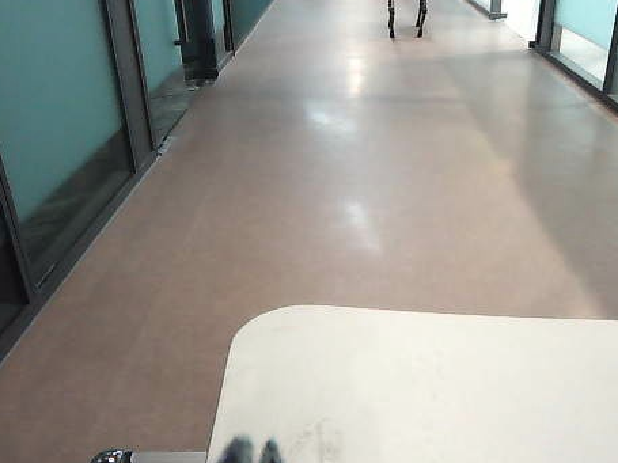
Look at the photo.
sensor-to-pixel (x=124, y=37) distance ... 2.32 m.
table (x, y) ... (x=480, y=422)
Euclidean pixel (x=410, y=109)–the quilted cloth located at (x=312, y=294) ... Not visible.
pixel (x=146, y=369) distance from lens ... 1.44 m.
